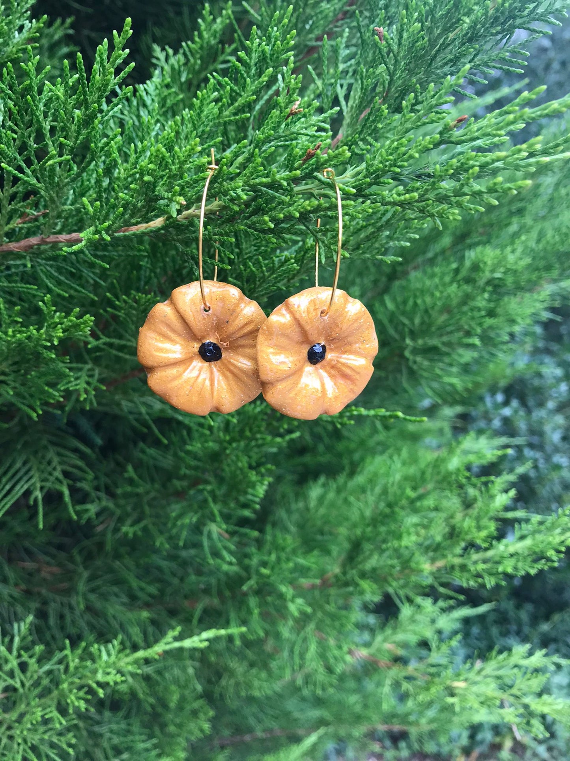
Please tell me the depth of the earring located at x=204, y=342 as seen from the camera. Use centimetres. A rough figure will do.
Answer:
14 cm
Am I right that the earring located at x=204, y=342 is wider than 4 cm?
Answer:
No
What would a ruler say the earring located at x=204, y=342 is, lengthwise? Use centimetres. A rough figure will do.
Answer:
6 cm
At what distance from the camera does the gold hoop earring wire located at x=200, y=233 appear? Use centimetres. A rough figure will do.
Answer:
13 cm
